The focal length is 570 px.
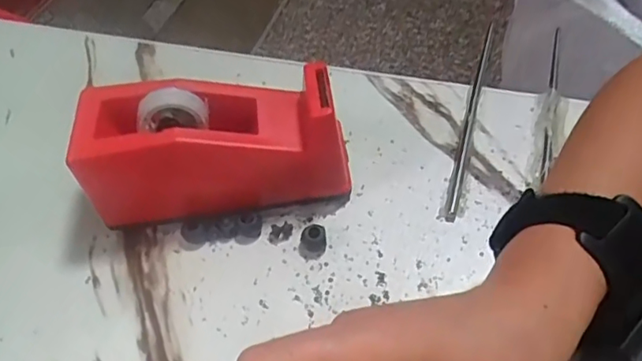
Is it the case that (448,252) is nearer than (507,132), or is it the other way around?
(448,252)

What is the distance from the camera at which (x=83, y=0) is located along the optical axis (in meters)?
1.619

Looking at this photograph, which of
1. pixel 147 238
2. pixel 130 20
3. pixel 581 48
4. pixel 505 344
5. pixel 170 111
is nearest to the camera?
pixel 505 344

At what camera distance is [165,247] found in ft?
1.120

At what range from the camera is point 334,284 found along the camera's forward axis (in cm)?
31.7

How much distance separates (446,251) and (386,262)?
0.112 ft

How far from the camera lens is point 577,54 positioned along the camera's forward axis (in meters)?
0.561

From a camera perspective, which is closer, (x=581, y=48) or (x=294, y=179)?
(x=294, y=179)

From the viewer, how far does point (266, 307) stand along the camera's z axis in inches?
12.30

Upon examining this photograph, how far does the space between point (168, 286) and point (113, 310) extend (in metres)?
0.032

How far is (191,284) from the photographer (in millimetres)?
325

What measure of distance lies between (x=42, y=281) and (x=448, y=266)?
234 mm

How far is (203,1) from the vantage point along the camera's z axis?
1624 millimetres

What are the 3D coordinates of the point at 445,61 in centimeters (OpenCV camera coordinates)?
(30.9, -29.7, 142.6)

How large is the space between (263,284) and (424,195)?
0.366 ft

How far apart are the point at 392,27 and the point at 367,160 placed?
3.875 feet

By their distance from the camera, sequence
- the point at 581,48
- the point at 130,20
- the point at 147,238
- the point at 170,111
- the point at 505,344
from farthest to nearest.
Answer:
the point at 130,20 > the point at 581,48 > the point at 147,238 > the point at 170,111 > the point at 505,344

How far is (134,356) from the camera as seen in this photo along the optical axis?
0.301 m

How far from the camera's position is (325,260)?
32.7 cm

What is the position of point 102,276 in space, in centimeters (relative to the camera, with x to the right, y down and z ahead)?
(-12.7, 5.6, 33.3)

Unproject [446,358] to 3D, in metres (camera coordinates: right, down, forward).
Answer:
(0.041, 0.058, 0.187)

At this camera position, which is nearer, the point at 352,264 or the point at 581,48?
the point at 352,264

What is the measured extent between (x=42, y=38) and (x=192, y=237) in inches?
10.29
